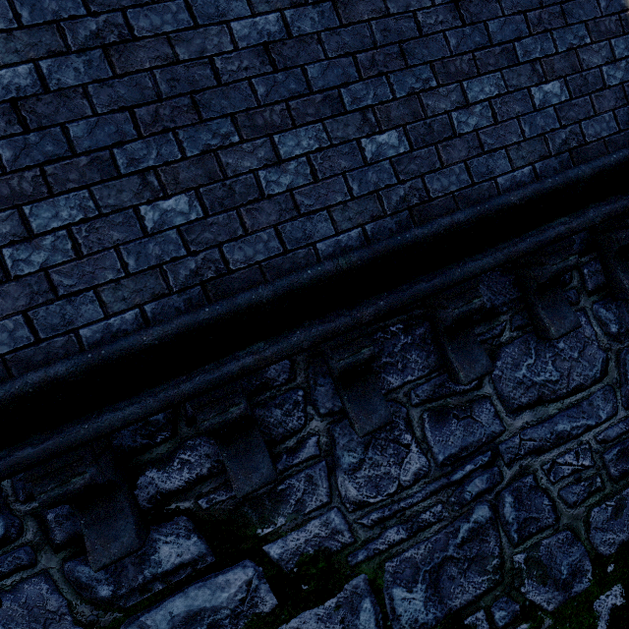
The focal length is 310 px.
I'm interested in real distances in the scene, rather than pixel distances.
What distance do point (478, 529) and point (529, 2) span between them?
443 cm

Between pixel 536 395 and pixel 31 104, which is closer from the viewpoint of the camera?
pixel 31 104

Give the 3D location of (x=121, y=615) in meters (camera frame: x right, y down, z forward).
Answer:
(-1.40, 2.19, 2.29)

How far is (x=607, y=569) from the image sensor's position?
3.16 meters

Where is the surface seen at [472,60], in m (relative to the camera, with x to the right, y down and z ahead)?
(1.18, -1.90, 2.35)

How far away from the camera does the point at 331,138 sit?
2.13 meters

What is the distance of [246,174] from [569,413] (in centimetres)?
365

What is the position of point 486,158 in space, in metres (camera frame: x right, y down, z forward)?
(1.29, -1.17, 2.37)

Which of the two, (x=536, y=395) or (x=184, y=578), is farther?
(x=536, y=395)

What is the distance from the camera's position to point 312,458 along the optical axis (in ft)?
8.46

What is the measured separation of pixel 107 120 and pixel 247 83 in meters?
0.88

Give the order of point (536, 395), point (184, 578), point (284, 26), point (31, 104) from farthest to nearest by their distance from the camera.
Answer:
point (536, 395), point (184, 578), point (284, 26), point (31, 104)

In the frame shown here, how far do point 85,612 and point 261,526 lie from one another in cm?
132

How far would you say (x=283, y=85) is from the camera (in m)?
2.07

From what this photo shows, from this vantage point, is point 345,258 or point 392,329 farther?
point 392,329

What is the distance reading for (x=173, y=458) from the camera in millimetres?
2369

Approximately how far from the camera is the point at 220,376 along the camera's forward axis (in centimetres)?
203

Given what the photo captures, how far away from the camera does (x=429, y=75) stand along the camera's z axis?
228cm

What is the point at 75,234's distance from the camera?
1.82 metres

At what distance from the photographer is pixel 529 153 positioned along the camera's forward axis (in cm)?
244

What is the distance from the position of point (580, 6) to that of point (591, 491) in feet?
14.3

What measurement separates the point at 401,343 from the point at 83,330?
7.55ft

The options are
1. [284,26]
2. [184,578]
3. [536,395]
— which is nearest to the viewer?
[284,26]
